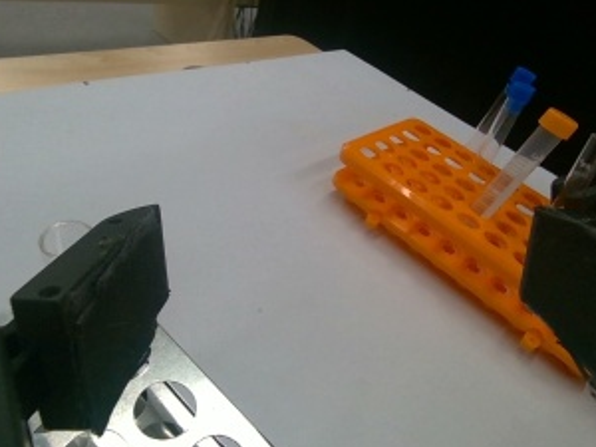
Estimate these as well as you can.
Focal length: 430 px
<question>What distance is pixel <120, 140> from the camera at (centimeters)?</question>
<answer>Its depth is about 35.0 cm.</answer>
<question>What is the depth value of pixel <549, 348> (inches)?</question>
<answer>Maybe 11.1 in.</answer>
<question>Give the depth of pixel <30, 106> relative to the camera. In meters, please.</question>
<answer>Close to 0.352 m.</answer>
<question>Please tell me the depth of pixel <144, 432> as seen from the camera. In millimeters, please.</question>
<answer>It's 190 mm away.</answer>
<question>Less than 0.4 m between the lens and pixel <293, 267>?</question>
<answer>yes</answer>
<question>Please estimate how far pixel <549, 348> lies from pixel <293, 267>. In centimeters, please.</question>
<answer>The distance is about 17.7 cm.</answer>
